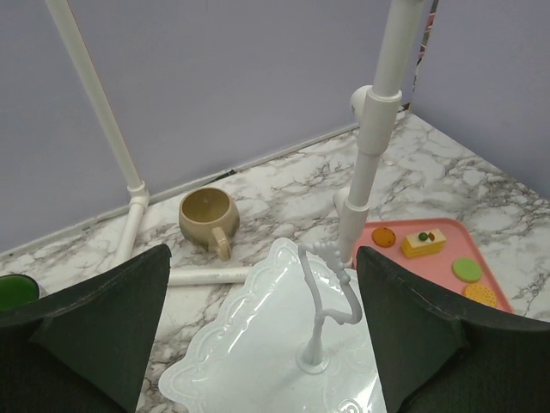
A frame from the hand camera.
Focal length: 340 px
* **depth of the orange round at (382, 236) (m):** 0.607
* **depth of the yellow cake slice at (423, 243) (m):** 0.560
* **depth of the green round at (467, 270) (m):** 0.553
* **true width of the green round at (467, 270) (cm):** 4.4
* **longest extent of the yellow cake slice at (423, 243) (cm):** 7.3
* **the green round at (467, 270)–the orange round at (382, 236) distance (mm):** 145
